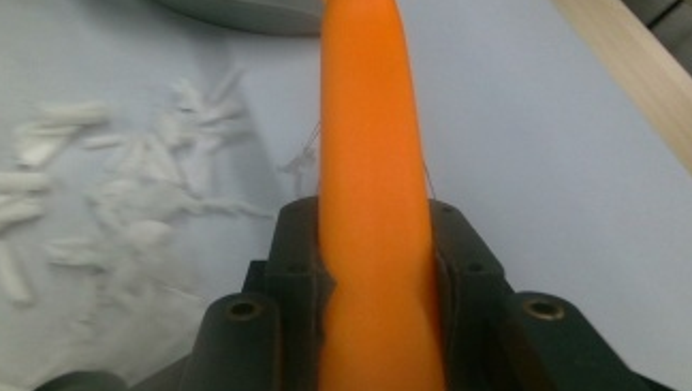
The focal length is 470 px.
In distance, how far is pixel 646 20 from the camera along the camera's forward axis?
1.61 metres

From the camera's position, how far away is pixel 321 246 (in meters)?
0.09

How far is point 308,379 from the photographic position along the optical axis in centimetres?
7.7

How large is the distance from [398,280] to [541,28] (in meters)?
0.29

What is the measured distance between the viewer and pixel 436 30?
0.958ft

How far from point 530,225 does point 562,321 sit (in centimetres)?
16.9

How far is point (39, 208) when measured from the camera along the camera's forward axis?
0.18 m

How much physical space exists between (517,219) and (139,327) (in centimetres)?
17.3

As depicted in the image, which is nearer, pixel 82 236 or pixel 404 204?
pixel 404 204

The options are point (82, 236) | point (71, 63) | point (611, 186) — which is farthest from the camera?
point (611, 186)

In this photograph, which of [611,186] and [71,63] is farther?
[611,186]

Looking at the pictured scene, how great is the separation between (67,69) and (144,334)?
0.14 meters

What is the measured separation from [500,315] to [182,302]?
0.14 meters

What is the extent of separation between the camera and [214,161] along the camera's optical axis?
0.21 meters

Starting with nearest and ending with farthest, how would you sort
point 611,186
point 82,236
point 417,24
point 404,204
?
1. point 404,204
2. point 82,236
3. point 611,186
4. point 417,24

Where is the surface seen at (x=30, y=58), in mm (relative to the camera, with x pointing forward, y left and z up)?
(220, 154, 67)

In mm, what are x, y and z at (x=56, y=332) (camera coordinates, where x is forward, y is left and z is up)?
(159, 103, -49)

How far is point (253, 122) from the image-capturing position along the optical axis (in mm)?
226

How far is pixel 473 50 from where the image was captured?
0.946ft

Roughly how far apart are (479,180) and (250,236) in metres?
0.12

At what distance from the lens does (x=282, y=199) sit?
206 millimetres

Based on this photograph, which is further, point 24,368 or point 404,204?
point 24,368

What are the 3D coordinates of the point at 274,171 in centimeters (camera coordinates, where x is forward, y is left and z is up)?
(21.3, 3.3, 1.1)
